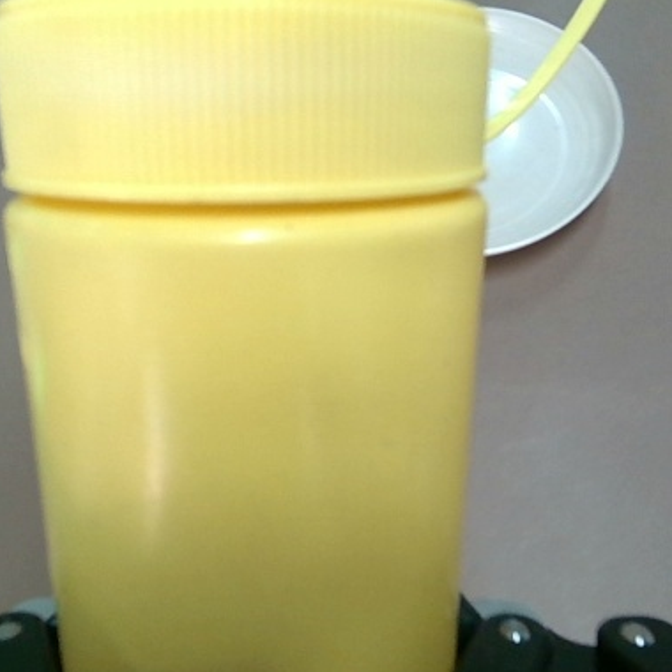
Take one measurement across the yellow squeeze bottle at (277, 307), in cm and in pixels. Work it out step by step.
Actual size: about 5.4 cm
Edges: (18, 307), (478, 307)
Apparent size = 478 - 18 = 460 px
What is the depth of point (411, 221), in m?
0.07
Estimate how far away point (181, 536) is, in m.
0.08
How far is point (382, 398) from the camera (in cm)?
7.7
